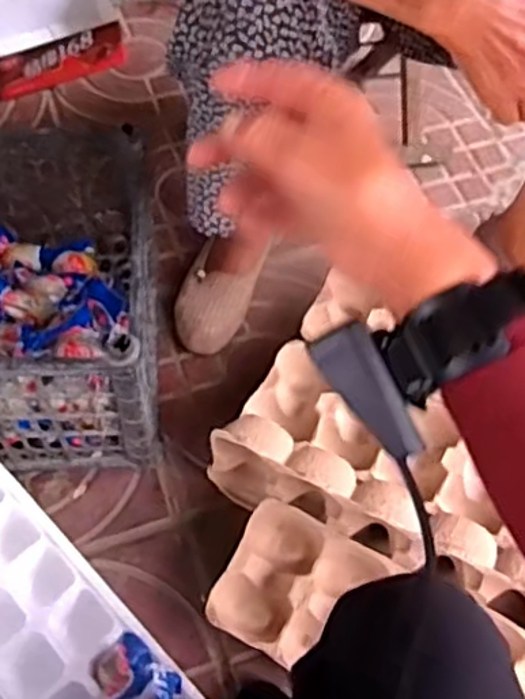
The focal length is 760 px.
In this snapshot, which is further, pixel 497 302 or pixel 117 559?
pixel 117 559

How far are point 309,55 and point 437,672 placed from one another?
48.4 centimetres

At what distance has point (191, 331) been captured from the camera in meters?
0.927

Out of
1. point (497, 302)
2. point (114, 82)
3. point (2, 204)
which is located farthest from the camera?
point (114, 82)

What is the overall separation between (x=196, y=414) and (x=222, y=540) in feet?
0.542

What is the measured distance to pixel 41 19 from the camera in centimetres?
121.1

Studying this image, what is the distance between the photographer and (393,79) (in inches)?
44.72

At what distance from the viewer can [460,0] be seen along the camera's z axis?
0.556 m

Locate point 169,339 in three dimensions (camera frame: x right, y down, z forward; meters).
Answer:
(-0.119, -0.013, 0.953)

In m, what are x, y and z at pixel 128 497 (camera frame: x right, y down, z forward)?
(-0.152, 0.166, 0.849)

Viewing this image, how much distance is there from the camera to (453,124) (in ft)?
3.786

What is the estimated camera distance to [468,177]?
3.579ft

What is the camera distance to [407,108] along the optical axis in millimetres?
1083

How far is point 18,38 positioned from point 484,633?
1.130m

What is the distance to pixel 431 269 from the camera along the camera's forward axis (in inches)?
13.09

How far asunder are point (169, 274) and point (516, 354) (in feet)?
2.354

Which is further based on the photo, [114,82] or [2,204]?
[114,82]

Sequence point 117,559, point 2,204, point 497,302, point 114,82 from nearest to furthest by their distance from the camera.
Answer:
point 497,302
point 117,559
point 2,204
point 114,82

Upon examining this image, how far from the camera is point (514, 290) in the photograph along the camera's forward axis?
12.94 inches

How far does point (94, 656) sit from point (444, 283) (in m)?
0.536

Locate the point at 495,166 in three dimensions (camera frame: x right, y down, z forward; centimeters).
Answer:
(32.4, -25.7, 110.4)

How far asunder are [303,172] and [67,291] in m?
0.610
